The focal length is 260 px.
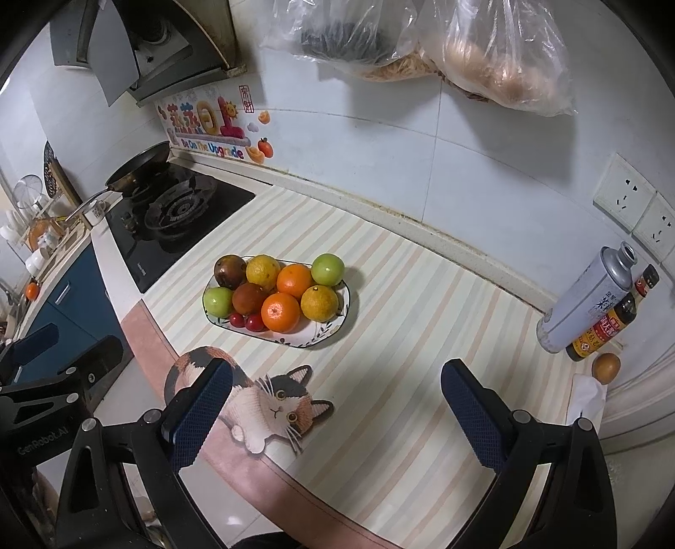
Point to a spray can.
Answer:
(584, 300)

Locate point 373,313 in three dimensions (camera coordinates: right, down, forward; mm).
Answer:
(63, 43, 436)

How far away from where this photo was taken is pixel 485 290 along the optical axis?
0.44m

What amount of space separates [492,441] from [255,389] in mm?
373

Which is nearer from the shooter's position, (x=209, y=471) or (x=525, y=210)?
(x=525, y=210)

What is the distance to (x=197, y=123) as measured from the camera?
0.70m

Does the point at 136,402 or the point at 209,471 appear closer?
the point at 209,471

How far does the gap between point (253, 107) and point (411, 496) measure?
83.3cm

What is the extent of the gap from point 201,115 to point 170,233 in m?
0.43

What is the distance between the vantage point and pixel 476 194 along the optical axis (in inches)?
14.26

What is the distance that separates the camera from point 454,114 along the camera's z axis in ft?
0.94

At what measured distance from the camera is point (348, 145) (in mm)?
455

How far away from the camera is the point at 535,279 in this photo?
0.38 m

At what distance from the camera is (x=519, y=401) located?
0.32 metres

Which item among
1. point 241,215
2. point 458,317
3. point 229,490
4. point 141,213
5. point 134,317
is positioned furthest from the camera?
point 229,490

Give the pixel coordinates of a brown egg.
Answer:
[606, 366]

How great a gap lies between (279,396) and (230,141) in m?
0.73

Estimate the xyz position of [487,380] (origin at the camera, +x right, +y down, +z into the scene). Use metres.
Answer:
(0.242, 0.148, 0.347)

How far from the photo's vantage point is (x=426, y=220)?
476mm
